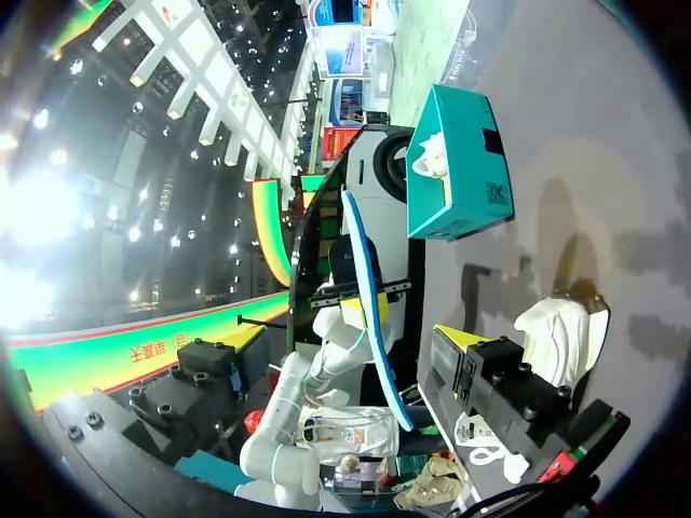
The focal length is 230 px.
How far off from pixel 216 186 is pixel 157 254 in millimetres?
2631

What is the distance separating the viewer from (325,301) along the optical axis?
0.300 meters

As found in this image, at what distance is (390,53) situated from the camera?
439.1 centimetres

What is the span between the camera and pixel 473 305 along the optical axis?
1.647 feet

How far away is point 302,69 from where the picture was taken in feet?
21.821

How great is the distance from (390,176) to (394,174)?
6.7cm

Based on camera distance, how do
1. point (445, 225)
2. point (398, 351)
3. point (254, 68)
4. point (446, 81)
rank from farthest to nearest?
point (254, 68) > point (398, 351) > point (446, 81) > point (445, 225)

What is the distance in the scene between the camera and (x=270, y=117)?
6.922 meters

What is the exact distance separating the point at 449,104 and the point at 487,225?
0.914 feet

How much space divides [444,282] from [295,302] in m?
2.358

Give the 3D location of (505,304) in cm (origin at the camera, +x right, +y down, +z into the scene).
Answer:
(30.2, 11.0, 36.3)

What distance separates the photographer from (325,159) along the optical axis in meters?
6.804

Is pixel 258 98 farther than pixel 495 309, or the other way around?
pixel 258 98

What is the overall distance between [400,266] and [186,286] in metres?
5.542

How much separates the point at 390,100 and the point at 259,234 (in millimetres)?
5681

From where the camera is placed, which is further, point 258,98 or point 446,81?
point 258,98

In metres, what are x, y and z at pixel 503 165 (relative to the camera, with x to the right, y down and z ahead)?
(0.301, -0.163, 0.356)

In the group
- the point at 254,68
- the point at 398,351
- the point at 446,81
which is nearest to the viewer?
the point at 446,81

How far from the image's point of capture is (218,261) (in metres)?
6.020

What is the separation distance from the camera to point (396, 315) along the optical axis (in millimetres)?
2603

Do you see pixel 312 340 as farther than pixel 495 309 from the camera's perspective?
Yes

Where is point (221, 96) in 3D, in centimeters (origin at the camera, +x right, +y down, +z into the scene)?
(-378.6, -446.8, 484.2)

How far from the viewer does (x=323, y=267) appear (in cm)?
284.5
